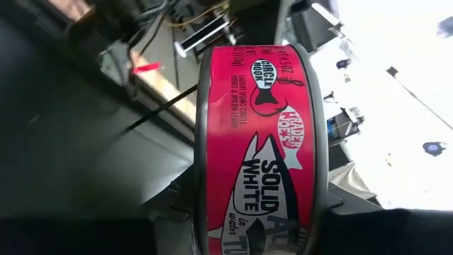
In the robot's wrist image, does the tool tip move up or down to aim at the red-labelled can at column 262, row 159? In the picture, up.
